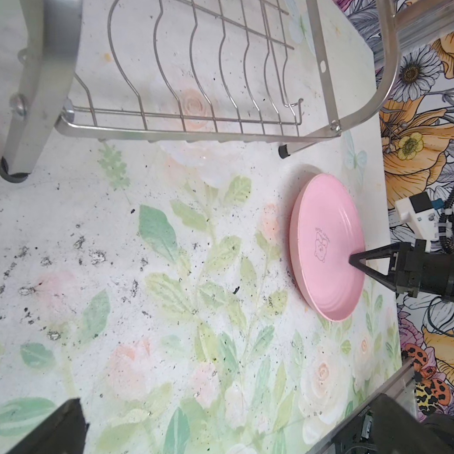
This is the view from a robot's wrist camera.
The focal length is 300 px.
Operator: The dish rack at pixel x=246, y=110 doesn't move. Which way, right or left, does the pink plate at pixel x=327, y=235 need to travel in the image to reach it?
Robot: Left
Operator: Advancing 200 millimetres: do the gripper fingertips pass the pink plate at pixel x=327, y=235?
Robot: No
Operator: Based on this camera view, which vertical direction (up or down) moves the gripper away from the dish rack at pixel x=246, y=110?
Robot: Down
Operator: In this photo, would you say the dish rack at pixel x=246, y=110 is down or up from the pink plate at pixel x=327, y=235?
Robot: Up
